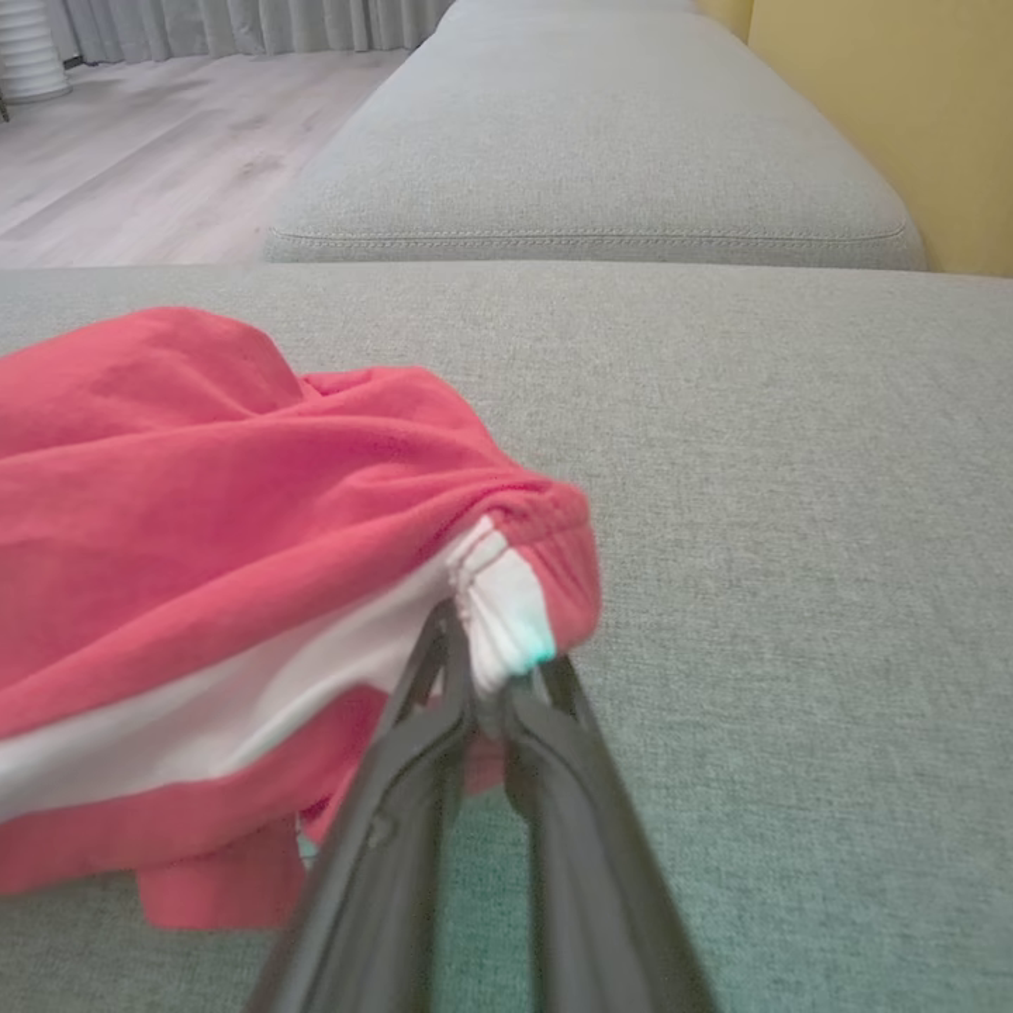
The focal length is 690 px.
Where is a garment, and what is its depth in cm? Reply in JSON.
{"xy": [111, 562], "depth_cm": 13.1}
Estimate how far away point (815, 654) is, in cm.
18.3
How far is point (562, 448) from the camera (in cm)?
24.2
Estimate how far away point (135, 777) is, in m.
0.116
